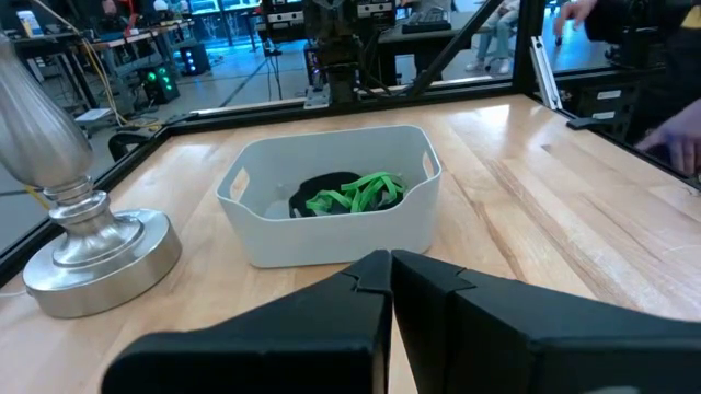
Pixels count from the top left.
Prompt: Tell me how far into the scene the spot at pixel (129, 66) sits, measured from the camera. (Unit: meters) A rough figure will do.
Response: Close to 3.54 meters.

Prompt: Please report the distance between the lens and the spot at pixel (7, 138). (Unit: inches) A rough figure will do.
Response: It's about 10 inches away.

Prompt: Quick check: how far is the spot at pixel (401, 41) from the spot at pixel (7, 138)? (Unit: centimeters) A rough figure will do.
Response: Approximately 105 centimeters.

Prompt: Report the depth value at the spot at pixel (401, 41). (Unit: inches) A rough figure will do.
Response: Roughly 44 inches.

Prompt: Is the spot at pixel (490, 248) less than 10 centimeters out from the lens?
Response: no

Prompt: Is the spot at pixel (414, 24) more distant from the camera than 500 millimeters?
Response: yes

